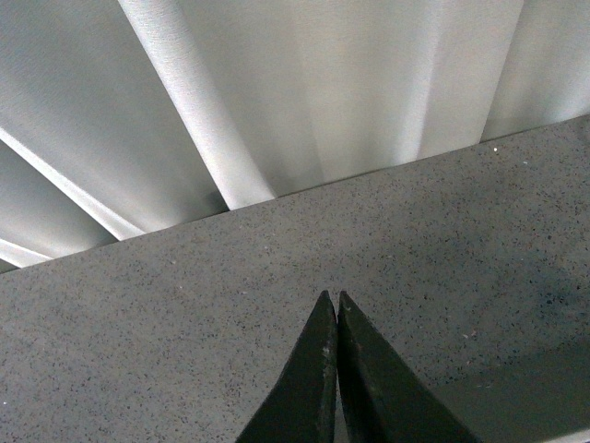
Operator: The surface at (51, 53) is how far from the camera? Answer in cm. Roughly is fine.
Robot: 24 cm
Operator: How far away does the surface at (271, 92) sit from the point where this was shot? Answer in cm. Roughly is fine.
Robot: 31 cm
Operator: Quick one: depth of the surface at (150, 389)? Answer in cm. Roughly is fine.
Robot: 32 cm
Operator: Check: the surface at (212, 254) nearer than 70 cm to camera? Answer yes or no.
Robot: Yes
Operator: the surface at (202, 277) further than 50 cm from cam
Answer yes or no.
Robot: No
